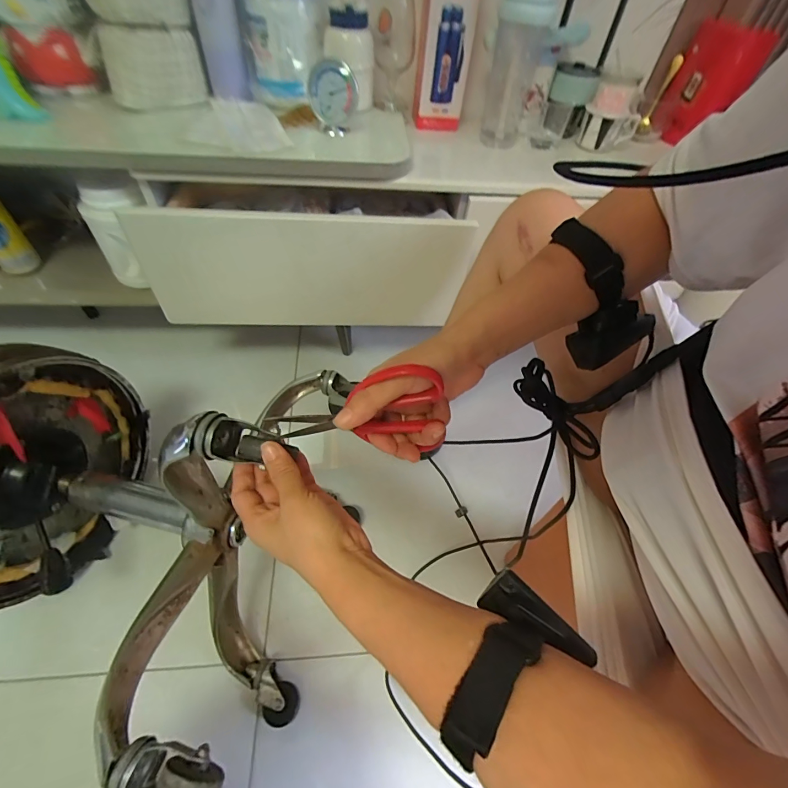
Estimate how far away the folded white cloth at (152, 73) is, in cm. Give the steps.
Edges: (104, 67), (202, 67)
True size ≈ 15.4 cm
Size in the image = 202 - 104 = 98 px
Focal length ≈ 390 px
Distance = focal length * true size / size in the image = 390 * 15.4 / 98 = 61.3 cm
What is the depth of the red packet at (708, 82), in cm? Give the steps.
Edges: (743, 25), (674, 144)
True size ≈ 27.2 cm
Size in the image = sqrt((743 - 674)^2 + (144 - 25)^2) = 138 px
Distance = focal length * true size / size in the image = 390 * 27.2 / 138 = 76.9 cm
